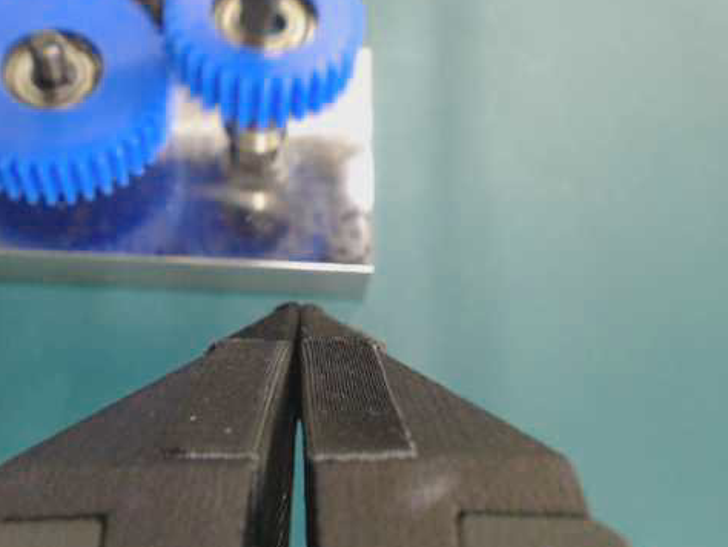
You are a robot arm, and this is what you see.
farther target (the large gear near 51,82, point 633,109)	Point 633,109
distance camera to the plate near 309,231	14.5 inches
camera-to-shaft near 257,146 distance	14.1 inches
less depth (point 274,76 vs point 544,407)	Point 274,76
